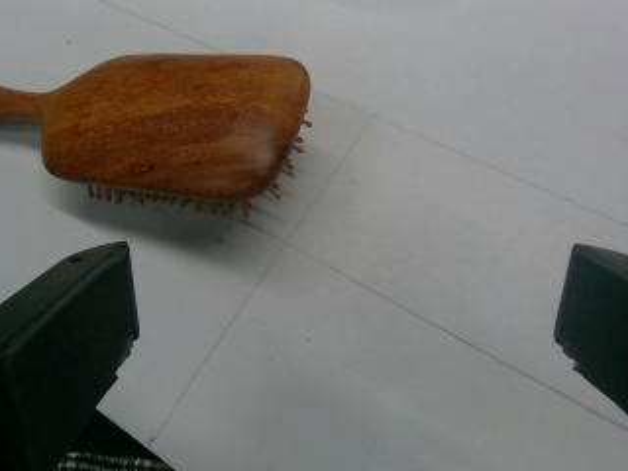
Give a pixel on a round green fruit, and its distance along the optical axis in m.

not in frame

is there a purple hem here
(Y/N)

N

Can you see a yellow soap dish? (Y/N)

N

